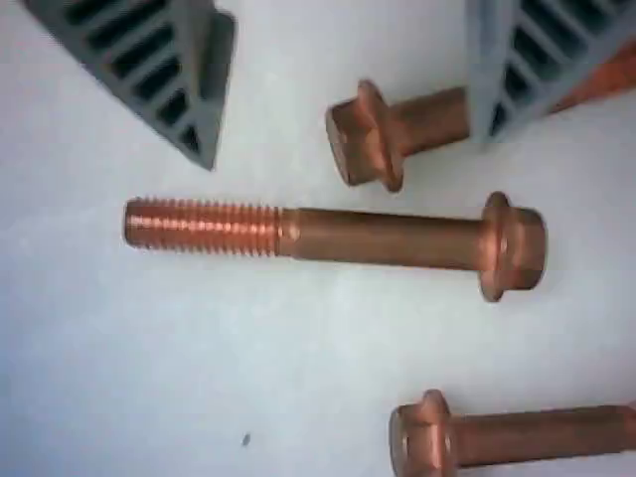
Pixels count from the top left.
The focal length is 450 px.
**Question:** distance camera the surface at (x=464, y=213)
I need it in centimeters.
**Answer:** 24.7 centimetres or so.

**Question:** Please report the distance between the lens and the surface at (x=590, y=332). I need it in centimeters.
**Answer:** It's about 23.8 centimetres away.

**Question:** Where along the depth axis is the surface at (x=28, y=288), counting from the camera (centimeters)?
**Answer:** That's 25.2 centimetres.

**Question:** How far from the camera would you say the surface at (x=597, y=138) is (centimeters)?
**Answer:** Around 24.5 centimetres.

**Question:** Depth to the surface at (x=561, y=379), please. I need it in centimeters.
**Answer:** 23.6 centimetres, roughly.

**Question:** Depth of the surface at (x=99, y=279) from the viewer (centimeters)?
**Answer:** Roughly 25.1 centimetres from the viewpoint.

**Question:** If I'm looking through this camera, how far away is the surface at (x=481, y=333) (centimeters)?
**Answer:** 24.1 centimetres or so.

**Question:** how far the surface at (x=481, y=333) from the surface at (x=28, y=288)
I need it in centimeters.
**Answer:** Close to 24.9 centimetres.

